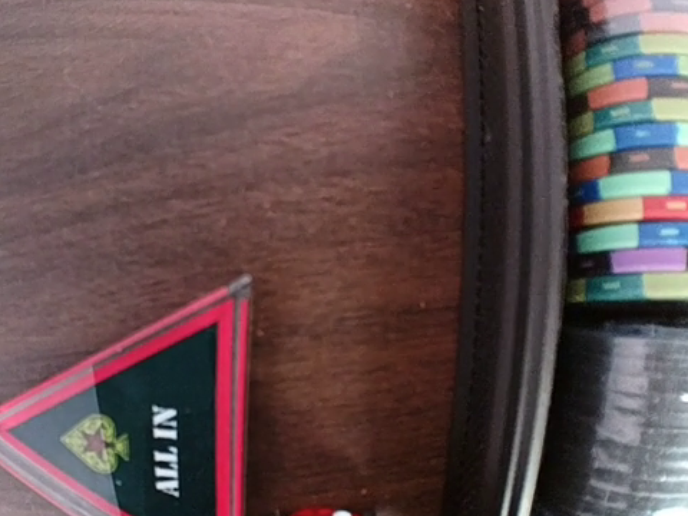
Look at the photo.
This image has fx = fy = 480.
The spot at (463,486) lies at roughly 3.3 in from the camera.
As for the spot at (609,374) and the spot at (432,83), the farther away is the spot at (432,83).
Along the camera's viewing axis, the spot at (336,121) is 3.6 in out.
The distance from the camera to the spot at (26,349) is 3.3 in.
